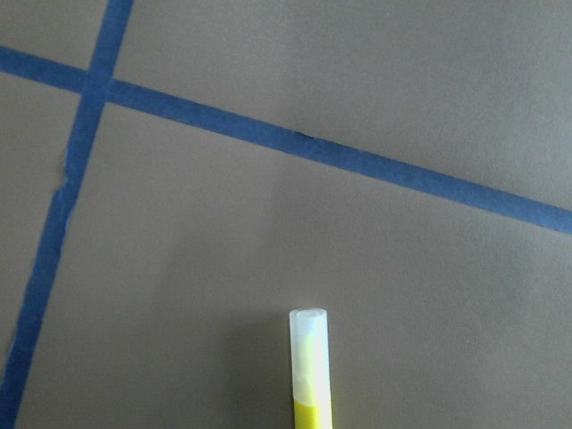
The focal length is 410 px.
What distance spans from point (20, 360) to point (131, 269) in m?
0.060

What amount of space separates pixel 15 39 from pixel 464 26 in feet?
0.628

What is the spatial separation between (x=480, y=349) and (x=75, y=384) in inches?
6.96

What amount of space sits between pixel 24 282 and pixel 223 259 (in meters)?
0.083

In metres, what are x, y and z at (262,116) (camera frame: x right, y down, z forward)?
(-0.011, -0.041, 0.177)

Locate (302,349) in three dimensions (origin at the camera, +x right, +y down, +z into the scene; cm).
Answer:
(0.6, 5.6, 17.0)

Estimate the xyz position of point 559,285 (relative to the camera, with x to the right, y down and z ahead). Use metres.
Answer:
(0.124, 0.033, 0.187)

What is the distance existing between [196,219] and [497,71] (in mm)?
148

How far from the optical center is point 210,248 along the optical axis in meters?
0.177

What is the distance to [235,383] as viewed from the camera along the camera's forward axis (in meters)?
0.179

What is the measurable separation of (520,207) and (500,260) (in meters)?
0.025

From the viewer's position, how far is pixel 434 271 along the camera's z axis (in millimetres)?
183

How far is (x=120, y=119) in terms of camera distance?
0.570 feet

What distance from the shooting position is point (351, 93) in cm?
17.9

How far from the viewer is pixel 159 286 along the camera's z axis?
176 millimetres

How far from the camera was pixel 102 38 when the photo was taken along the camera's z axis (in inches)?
6.80

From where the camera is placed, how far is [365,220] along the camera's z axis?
0.181 metres

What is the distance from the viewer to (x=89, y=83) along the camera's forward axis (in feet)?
0.566
